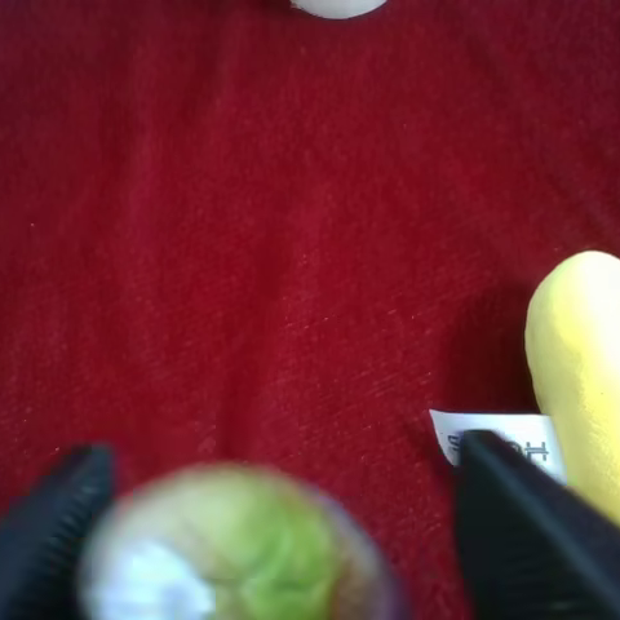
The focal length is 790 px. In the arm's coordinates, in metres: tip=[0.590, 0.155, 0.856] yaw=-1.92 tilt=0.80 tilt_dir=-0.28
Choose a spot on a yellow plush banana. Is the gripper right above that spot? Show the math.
Yellow plush banana: at (597, 339)
Where the gripper would land: (309, 559)
Offset right in the image ~ 0.081 m
Offset up in the image ~ 0.051 m
Image right, in the arm's axes = (cos(yaw), sin(yaw)) = (cos(-1.92), sin(-1.92)) = (-0.342, -0.940)
Image up, in the arm's axes = (-sin(yaw), cos(yaw)) = (0.940, -0.342)
Move = offset right * image right + offset up * image up = 0.081 * (-0.342, -0.940) + 0.051 * (0.940, -0.342) = (0.020, -0.094) m
New position = tip + move = (0.590, 0.155) + (0.020, -0.094) = (0.610, 0.061) m
Length of the move = sqrt(0.020**2 + (-0.094)**2) = 0.096 m
Lined up (within 0.02 m)? 0.096 >= 0.02, so no
